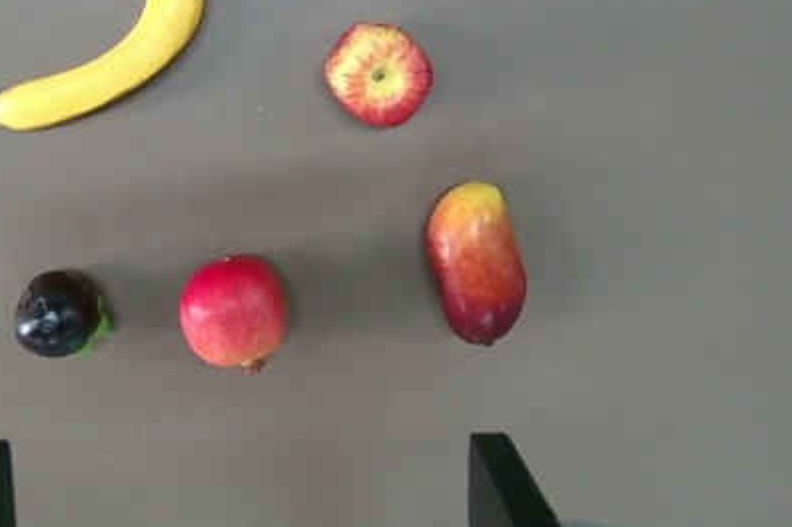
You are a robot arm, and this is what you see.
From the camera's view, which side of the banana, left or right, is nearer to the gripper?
right
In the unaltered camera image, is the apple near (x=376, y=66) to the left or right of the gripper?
right
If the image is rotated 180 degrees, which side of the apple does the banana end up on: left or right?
right
